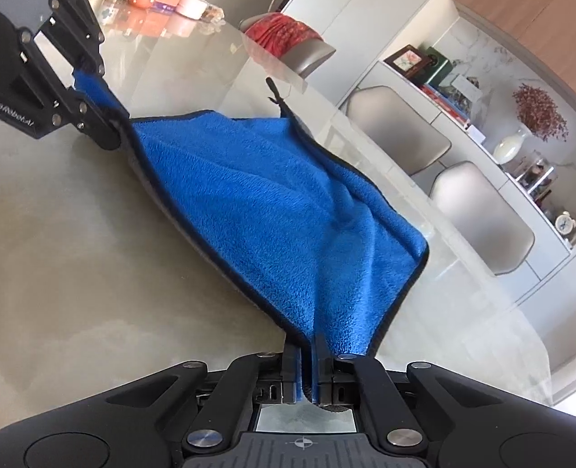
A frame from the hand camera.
Query: Who is nearer to the camera, pixel <457, 418> or pixel <474, 229>?
A) pixel <474, 229> B) pixel <457, 418>
Result: B)
Query: Who is nearer to the camera, pixel <417, 65> or pixel <478, 143>?
A) pixel <417, 65> B) pixel <478, 143>
Result: B)
Query: Who is nearer to the camera, pixel <405, 43> or pixel <483, 207>?
A) pixel <483, 207> B) pixel <405, 43>
Result: A)
Query: How far from the camera would you say pixel <472, 75> is?
A) 2.38 m B) 1.48 m
Result: B)
Query: How far are pixel <417, 65> and pixel <474, 229> from each other?
A) 0.90 m B) 0.49 m C) 1.65 m
Result: A)
Query: For the log: distance between pixel <405, 43> and pixel <457, 418>?
A) 1.83 m B) 0.95 m
Result: A)
